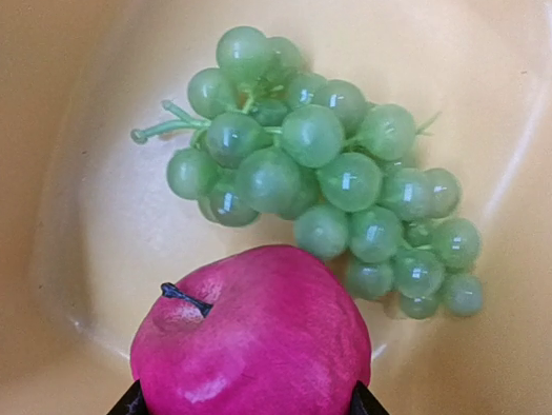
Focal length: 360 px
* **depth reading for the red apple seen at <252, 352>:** 0.07 m
